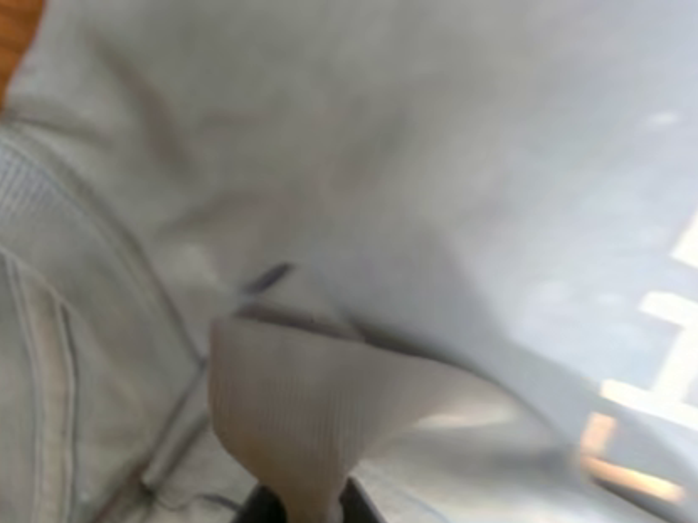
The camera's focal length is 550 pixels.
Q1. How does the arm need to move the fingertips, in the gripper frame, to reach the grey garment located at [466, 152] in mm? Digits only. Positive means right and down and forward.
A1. [35, -49, 55]

